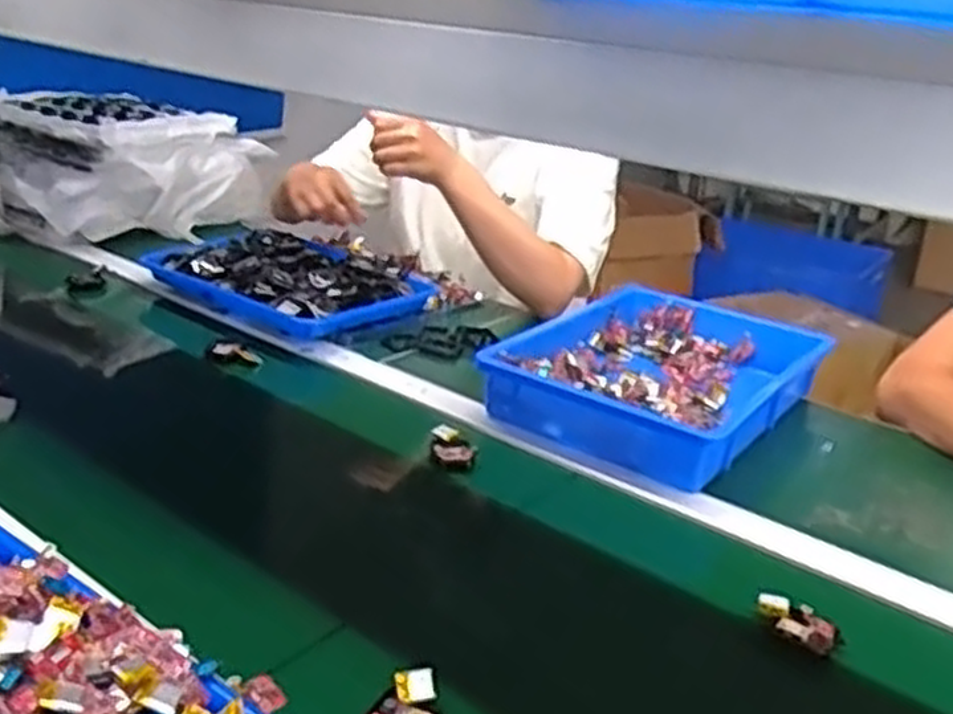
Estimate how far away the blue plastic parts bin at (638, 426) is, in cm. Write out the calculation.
Opposite edges: (486, 347), (776, 424)
Physical size: about 31.6 cm
Apparent size = sqrt((776 - 486)^2 + (424 - 347)^2) = 300 px
Focal length: about 980 px
Depth = focal length * physical size / apparent size = 980 * 31.6 / 300 = 103.2 cm
